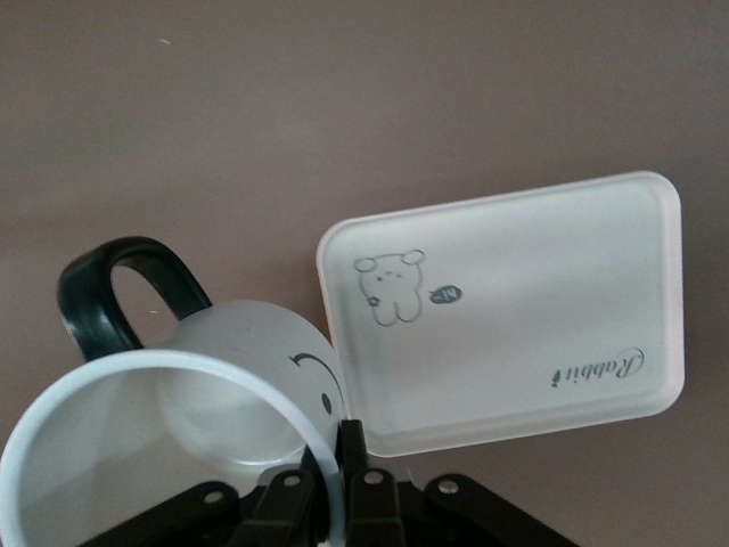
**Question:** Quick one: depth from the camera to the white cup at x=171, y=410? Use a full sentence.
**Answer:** The camera is separated from the white cup at x=171, y=410 by 193 mm.

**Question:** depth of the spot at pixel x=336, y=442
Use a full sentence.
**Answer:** In camera coordinates, the spot at pixel x=336, y=442 has a depth of 140 mm.

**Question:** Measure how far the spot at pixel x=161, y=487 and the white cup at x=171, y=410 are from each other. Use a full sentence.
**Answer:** A straight line from the spot at pixel x=161, y=487 to the white cup at x=171, y=410 would be 31 mm long.

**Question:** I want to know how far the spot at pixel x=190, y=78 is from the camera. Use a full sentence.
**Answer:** Looking through the camera, the spot at pixel x=190, y=78 is about 348 mm away.

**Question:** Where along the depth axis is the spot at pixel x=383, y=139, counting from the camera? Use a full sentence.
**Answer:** The spot at pixel x=383, y=139 has a depth from the camera of 359 mm.

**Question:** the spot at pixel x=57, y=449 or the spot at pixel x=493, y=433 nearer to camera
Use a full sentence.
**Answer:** Between the spot at pixel x=57, y=449 and the spot at pixel x=493, y=433, the lens is nearest to the spot at pixel x=57, y=449.

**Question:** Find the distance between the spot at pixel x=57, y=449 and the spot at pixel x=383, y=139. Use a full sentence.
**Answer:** The Euclidean distance from the spot at pixel x=57, y=449 to the spot at pixel x=383, y=139 measures 298 mm.

